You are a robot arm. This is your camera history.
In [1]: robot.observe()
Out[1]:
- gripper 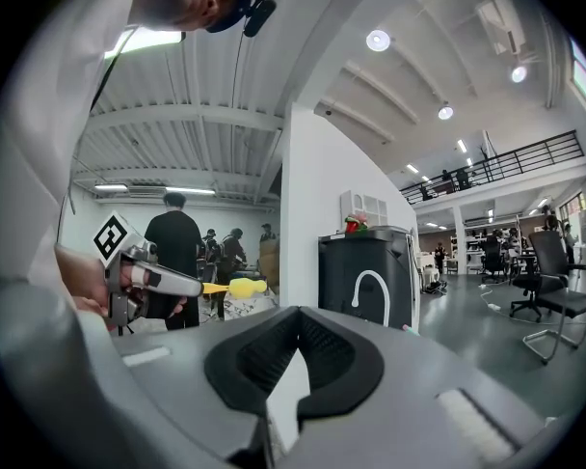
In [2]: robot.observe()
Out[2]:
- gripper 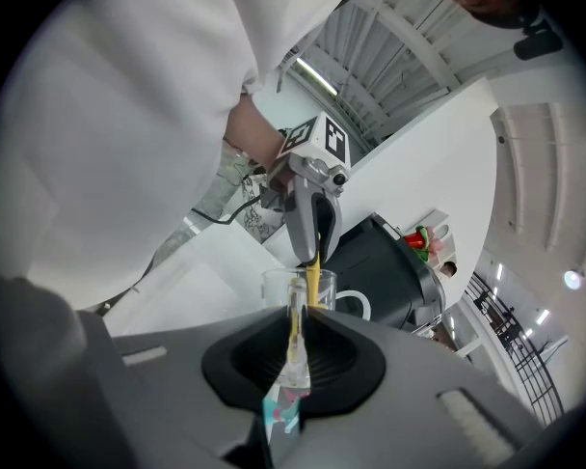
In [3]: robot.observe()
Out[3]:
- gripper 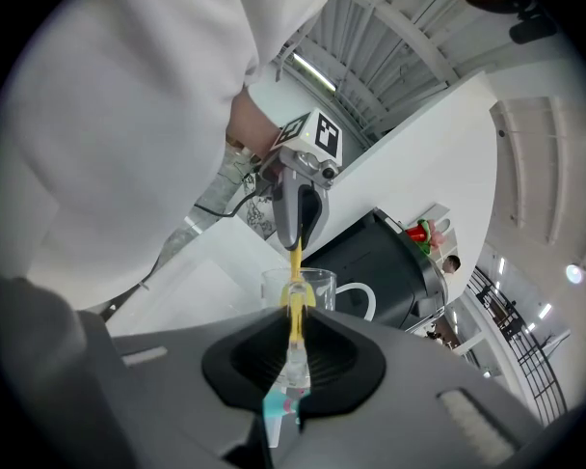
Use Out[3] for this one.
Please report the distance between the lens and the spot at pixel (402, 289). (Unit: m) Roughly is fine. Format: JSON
{"estimate_m": 0.44}

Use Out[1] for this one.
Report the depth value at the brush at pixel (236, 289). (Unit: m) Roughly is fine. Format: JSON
{"estimate_m": 0.21}

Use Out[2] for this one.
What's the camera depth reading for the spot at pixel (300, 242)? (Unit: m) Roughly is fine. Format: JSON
{"estimate_m": 0.16}

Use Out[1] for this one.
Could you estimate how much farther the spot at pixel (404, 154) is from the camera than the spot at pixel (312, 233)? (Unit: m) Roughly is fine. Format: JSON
{"estimate_m": 3.24}

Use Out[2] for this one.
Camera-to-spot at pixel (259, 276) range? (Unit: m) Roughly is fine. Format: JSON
{"estimate_m": 0.67}

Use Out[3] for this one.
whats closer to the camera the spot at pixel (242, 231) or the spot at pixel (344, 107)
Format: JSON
{"estimate": "spot at pixel (242, 231)"}

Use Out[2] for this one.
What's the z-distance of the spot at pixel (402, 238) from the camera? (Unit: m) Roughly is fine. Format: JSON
{"estimate_m": 0.48}

